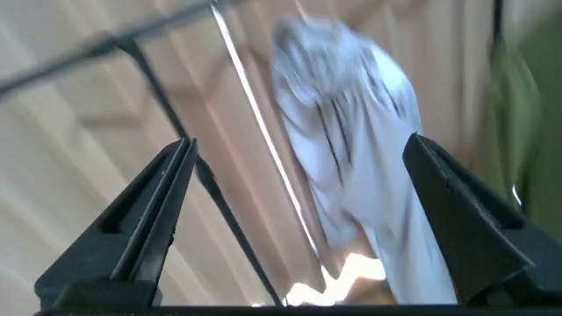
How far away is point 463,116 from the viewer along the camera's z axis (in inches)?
35.33

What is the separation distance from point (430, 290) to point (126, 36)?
2.390 feet

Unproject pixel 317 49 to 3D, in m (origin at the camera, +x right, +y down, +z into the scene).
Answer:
(0.072, -0.201, 0.532)

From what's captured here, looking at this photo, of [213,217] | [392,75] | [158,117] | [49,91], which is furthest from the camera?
[213,217]

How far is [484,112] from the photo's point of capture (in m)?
0.901

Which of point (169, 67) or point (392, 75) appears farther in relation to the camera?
point (169, 67)

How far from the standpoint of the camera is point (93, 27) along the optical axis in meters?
0.577

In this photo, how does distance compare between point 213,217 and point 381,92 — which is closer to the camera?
point 381,92

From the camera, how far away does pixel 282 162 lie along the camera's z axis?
82.9 cm

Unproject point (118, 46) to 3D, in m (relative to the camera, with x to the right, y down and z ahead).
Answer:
(-0.259, -0.178, 0.456)

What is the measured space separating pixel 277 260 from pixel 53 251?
0.702 m

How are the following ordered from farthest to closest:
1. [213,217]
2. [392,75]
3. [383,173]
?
1. [213,217]
2. [383,173]
3. [392,75]

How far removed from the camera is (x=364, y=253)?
1067 millimetres

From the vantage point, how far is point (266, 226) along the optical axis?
3.204ft

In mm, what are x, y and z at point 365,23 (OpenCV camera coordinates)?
(220, -340, 719)

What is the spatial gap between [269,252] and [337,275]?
1.000 ft

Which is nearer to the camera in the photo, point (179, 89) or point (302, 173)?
point (179, 89)

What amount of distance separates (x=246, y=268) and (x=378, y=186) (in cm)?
67.6

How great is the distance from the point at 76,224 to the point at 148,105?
404 millimetres

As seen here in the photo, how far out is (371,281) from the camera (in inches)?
44.37

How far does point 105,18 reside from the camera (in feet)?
1.856

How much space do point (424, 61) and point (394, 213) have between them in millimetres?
504

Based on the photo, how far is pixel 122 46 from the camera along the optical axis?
0.458 meters
